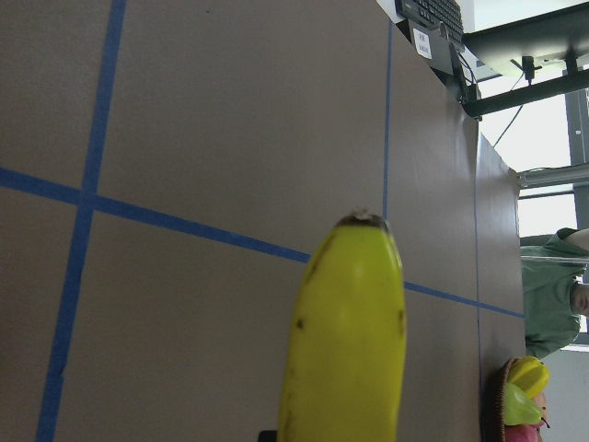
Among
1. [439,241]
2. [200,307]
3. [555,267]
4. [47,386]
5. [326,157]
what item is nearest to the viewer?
[47,386]

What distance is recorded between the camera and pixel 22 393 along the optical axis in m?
0.233

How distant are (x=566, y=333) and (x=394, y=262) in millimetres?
2064

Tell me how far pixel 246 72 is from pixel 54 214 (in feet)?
0.711

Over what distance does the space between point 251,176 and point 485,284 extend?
71.6cm

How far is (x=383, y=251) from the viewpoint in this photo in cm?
11.8

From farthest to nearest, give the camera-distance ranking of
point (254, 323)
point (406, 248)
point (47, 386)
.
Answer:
point (406, 248)
point (254, 323)
point (47, 386)

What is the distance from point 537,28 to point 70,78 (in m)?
0.845

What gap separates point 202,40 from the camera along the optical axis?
1.165 ft

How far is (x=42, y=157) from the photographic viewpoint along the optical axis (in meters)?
0.251

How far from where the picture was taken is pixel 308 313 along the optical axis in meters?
0.112

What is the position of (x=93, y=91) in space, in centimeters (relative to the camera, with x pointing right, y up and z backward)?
(-13.1, 8.6, -27.9)

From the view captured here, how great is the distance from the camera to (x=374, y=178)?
569 mm

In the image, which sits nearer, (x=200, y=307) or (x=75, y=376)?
(x=75, y=376)

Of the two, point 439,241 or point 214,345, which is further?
point 439,241

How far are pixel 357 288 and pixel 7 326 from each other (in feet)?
0.702

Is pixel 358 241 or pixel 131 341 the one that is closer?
pixel 358 241

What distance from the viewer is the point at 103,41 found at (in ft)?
0.942

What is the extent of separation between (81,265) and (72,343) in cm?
4.7

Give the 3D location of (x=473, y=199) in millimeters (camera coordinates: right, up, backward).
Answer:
(377, 50, -900)

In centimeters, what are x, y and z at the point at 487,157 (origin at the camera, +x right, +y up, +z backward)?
(45.6, 15.4, -100.9)

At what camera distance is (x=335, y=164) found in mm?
497

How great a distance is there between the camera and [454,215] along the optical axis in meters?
0.801
